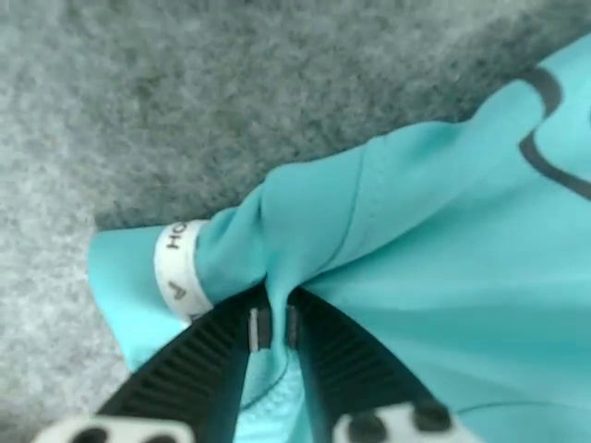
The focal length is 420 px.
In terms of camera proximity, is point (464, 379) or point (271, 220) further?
point (464, 379)

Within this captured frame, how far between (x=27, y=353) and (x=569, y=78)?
0.497 feet

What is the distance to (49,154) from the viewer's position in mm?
91

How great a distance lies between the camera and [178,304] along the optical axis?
0.108 meters

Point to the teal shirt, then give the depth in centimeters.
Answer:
(442, 212), 10.3 centimeters

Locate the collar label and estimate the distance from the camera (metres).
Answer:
(178, 268), 0.103 metres

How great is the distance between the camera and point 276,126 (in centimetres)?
9.2

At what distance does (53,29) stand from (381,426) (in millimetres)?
94

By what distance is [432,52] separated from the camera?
0.286ft

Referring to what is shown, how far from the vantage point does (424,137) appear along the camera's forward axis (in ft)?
0.306

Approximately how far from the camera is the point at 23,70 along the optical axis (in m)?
0.082

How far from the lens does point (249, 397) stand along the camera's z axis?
0.418ft

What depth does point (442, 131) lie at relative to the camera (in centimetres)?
9.3

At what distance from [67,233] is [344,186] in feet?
0.220

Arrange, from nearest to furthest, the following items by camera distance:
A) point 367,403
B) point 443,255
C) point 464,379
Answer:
point 367,403, point 443,255, point 464,379

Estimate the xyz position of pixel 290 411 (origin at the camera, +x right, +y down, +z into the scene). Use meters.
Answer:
(-0.001, 0.059, 0.130)

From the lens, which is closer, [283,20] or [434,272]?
[283,20]

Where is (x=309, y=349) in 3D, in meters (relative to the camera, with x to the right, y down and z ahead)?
(0.004, 0.030, 0.099)

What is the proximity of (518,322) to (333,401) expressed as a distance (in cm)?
6.7
